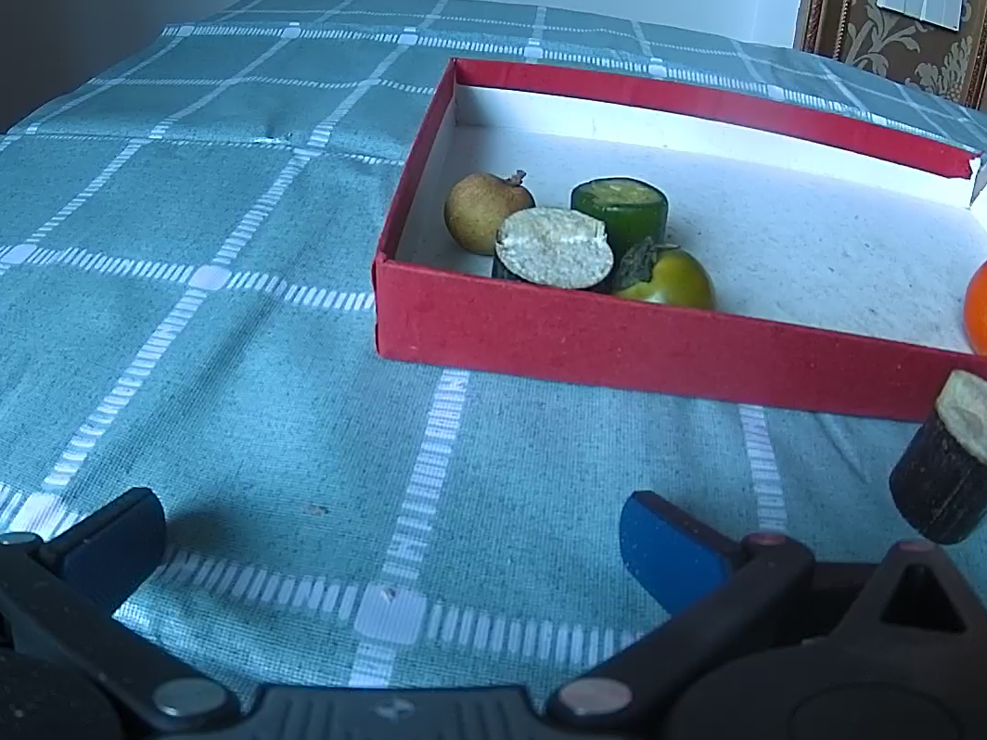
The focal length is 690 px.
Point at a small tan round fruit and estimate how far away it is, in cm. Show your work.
Location: (478, 201)
Opposite edges: (455, 240), (509, 177)
Size in pixels = √((509 - 455)² + (240 - 177)²) = 83 px
Physical size ≈ 2.9 cm
Depth = focal length · physical size / size in pixels = 690 · 2.9 / 83 = 24.1 cm
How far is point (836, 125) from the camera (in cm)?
29.7
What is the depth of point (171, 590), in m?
0.141
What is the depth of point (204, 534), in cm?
15.4
